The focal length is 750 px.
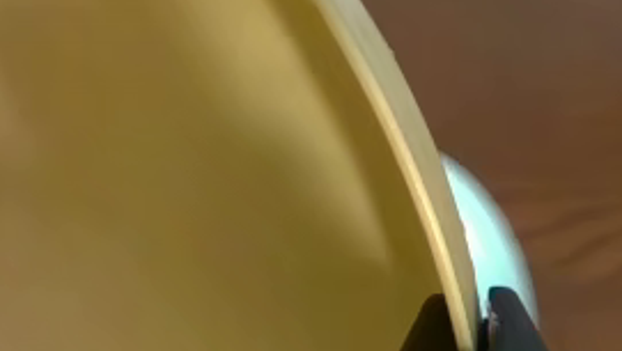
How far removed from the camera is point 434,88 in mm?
477

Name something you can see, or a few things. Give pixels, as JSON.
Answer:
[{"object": "pale yellow plate", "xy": [26, 131]}]

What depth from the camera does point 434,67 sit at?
48.3 centimetres

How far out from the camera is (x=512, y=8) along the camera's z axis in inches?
21.30

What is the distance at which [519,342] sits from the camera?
7.6 centimetres

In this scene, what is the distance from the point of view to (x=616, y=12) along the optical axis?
610 mm

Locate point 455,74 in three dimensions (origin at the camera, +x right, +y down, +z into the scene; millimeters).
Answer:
(97, -67, 491)

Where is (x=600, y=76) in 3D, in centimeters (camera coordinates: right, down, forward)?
(23.2, -7.8, 56.8)

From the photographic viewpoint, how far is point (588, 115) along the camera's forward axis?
0.547 metres

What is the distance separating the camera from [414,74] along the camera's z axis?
0.472 m

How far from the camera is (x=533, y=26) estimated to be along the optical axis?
547 mm
